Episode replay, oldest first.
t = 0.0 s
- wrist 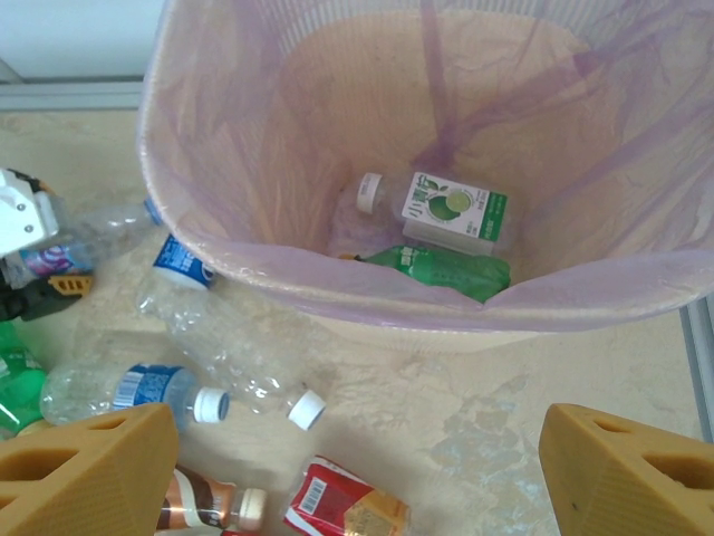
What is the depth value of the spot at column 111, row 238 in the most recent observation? 50.1 centimetres
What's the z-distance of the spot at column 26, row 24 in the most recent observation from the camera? 56.8 centimetres
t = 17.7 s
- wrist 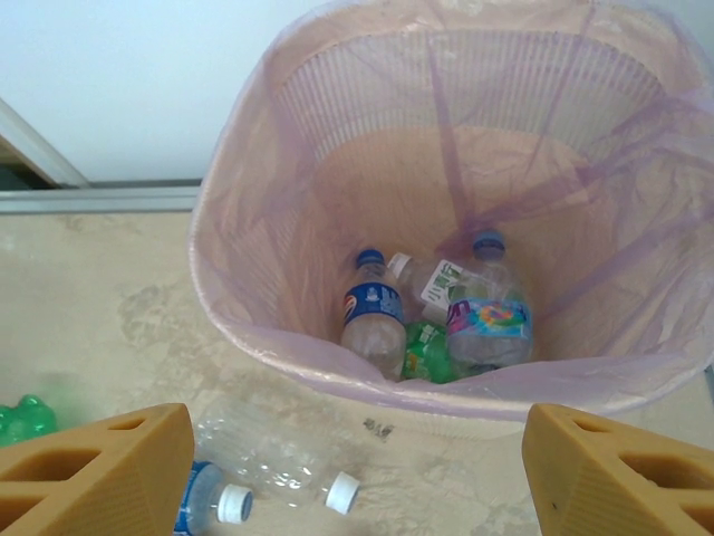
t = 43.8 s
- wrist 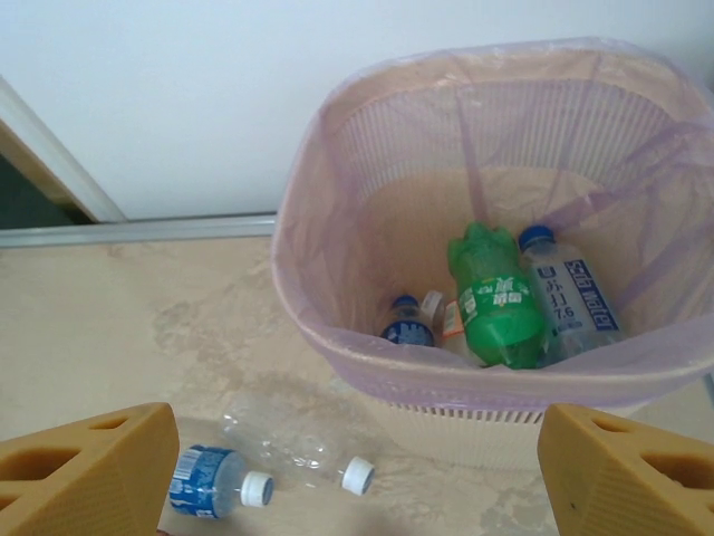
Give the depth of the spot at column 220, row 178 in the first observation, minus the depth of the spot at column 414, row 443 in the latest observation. -17.8 centimetres
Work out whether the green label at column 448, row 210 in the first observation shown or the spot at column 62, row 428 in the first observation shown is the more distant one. the green label at column 448, row 210 in the first observation shown
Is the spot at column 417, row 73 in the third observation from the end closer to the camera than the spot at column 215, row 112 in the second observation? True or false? true
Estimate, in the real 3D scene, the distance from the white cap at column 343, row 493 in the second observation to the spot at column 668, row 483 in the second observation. 35.8 centimetres
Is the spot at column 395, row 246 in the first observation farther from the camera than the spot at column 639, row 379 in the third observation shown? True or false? true
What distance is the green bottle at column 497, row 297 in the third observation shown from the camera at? 34.0 centimetres
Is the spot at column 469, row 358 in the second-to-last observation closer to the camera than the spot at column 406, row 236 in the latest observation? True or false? true
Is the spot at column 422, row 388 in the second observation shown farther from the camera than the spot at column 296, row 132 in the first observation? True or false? false
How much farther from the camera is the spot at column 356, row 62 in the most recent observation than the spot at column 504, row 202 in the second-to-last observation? 14.9 centimetres
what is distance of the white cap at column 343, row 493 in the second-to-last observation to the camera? 38.3 centimetres
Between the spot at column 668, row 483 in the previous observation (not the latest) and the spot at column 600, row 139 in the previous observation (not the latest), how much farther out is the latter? 21.7 centimetres
